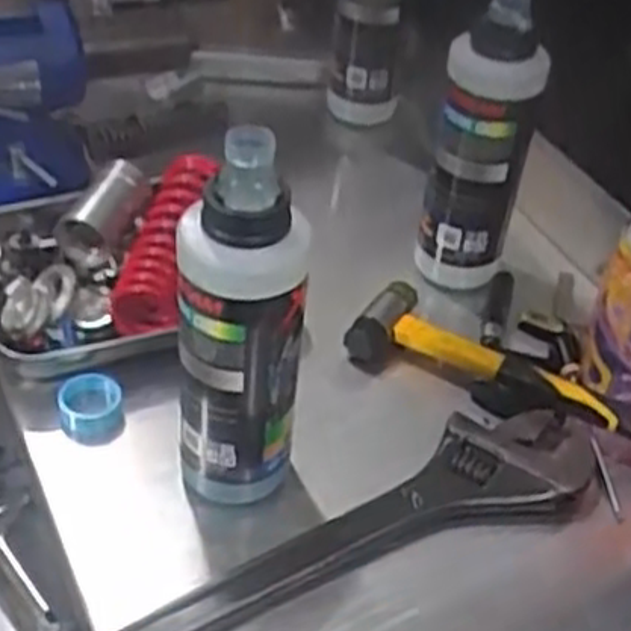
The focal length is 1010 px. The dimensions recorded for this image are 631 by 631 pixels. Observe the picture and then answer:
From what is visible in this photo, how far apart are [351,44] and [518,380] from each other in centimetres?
49.2

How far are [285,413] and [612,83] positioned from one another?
43.3 cm

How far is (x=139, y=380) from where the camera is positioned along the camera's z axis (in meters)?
0.849

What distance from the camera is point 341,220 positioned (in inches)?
55.20

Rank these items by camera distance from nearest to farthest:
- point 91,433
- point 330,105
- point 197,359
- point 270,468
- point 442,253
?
point 197,359 → point 270,468 → point 91,433 → point 442,253 → point 330,105

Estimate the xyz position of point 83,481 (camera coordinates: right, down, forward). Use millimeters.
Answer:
(-197, 141, 861)

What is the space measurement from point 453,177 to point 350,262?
0.589m

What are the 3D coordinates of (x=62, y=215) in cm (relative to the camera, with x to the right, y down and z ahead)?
(-22.3, -8.8, 90.0)

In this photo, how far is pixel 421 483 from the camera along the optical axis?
0.771 m

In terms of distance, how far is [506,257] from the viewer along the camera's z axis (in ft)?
3.192

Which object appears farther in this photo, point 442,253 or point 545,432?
point 442,253

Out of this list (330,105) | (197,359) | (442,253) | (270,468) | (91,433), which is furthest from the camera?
(330,105)

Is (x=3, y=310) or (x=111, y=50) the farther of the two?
(x=111, y=50)

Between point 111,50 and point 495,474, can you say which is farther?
point 111,50

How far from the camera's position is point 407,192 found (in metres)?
1.370

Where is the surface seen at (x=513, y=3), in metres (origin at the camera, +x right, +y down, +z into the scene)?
(0.157, -0.247, 0.809)

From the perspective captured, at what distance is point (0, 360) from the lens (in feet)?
2.648

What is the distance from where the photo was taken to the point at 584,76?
88.7cm

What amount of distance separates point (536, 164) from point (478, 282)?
127 mm

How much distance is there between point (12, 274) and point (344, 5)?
477mm

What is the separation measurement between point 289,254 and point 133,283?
0.292m

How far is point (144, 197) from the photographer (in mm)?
923

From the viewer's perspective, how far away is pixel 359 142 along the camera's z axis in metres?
1.268
